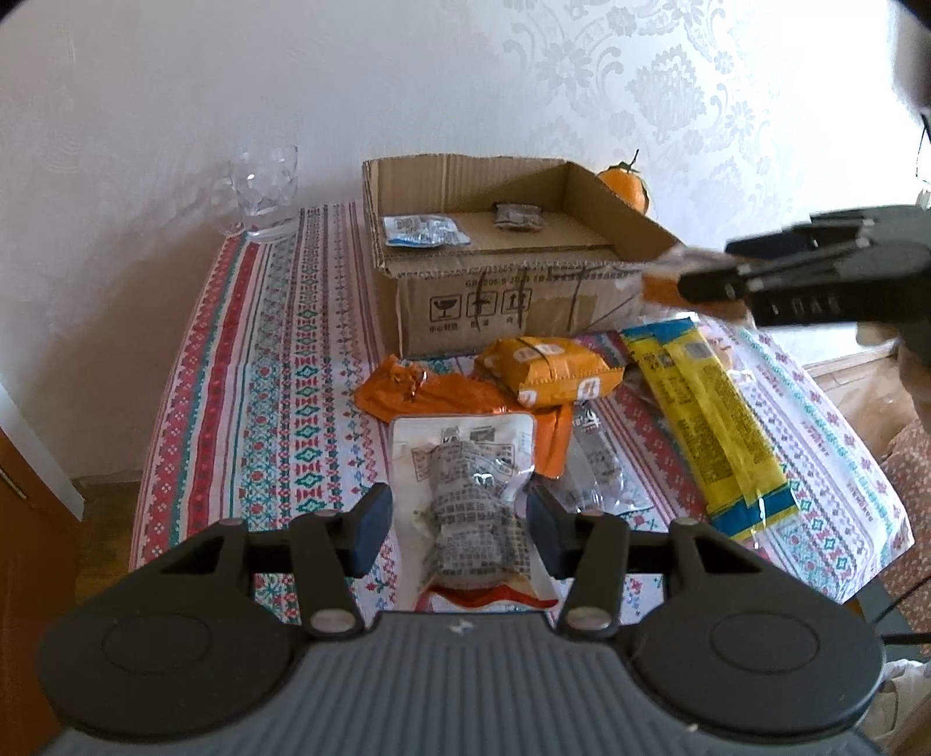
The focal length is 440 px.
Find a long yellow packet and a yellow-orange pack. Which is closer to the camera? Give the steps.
Long yellow packet: pixel (738, 473), depth ≈ 21.9 cm
Yellow-orange pack: pixel (551, 371), depth ≈ 24.4 cm
Compare the depths: 21.9 < 24.4
Closer: long yellow packet
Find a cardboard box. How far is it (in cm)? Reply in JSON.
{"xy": [564, 279], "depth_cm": 27.8}
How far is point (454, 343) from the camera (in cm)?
29.7
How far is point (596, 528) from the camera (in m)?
0.090
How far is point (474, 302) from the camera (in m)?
0.274
